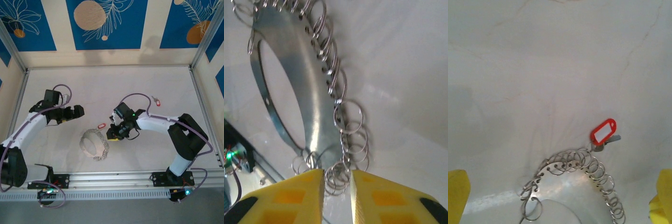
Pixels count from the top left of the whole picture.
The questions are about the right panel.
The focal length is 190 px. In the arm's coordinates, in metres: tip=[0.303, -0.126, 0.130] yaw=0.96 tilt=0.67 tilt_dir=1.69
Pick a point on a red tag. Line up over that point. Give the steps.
Red tag: pixel (603, 132)
Spot straight below the gripper: (505, 141)
Gap right in the image ≈ 0.130 m
Gap up in the image ≈ -0.002 m
Image right, in the arm's axes = (cos(yaw), sin(yaw)) = (cos(0.96), sin(0.96)) = (0.574, 0.819)
Image up, in the arm's axes = (-sin(yaw), cos(yaw)) = (-0.819, 0.574)
Move = gap right × image right + gap up × image up = 0.130 × (0.574, 0.819) + (-0.002) × (-0.819, 0.574) = (0.076, 0.105) m
Target = tip + move = (0.303, -0.126) + (0.076, 0.105) = (0.379, -0.021) m
Length of the move = √(0.076² + 0.105²) = 0.130 m
Lined up before the move (within 0.02 m)? 0.130 ≥ 0.02, so no
